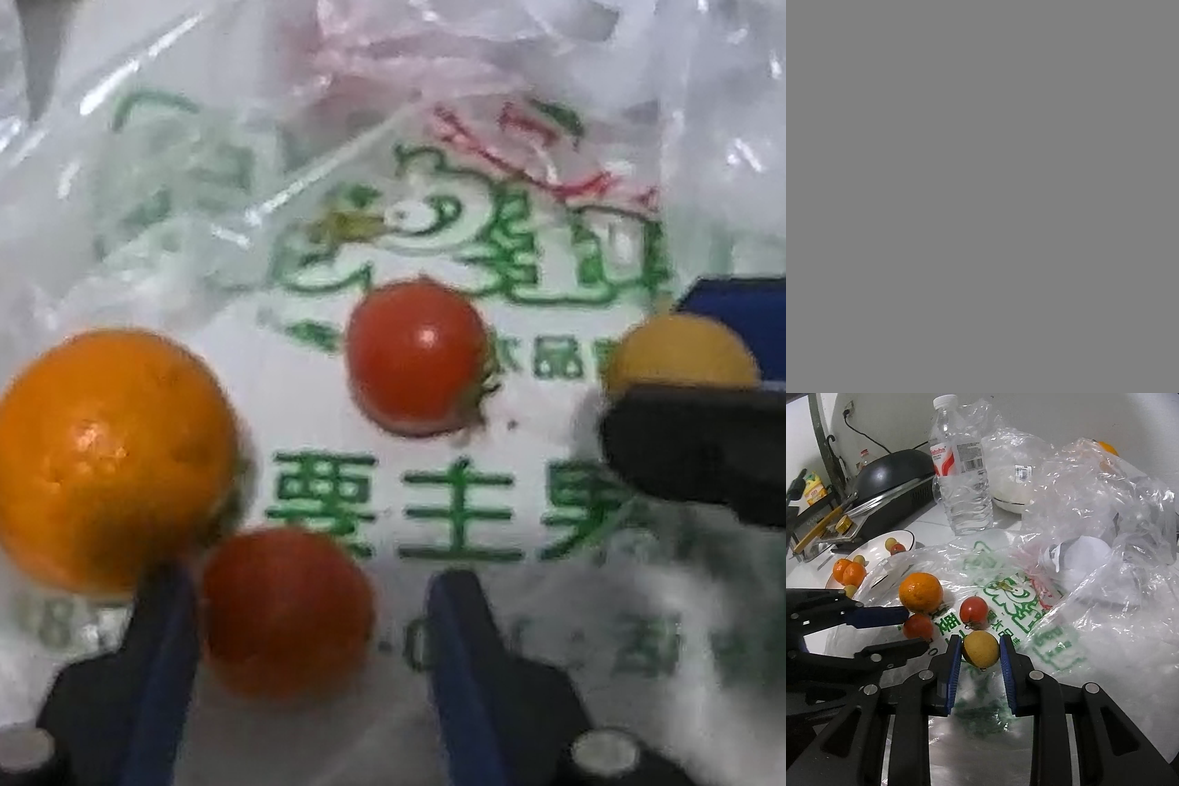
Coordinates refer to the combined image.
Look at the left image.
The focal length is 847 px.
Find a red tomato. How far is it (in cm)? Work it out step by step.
Position in the image: (286, 613)
Opposite edges: (288, 527), (288, 702)
Size in pixels = 702 - 527 = 175 px
Physical size ≈ 2.7 cm
Distance from the camera = focal length * physical size / size in pixels = 847 * 2.7 / 175 = 13.1 cm
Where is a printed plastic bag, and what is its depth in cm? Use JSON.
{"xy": [451, 513], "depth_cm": 15.3}
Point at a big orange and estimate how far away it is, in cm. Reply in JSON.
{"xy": [107, 455], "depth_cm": 12.0}
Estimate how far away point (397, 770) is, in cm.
12.5
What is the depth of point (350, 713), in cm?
13.2
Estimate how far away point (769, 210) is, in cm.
18.1
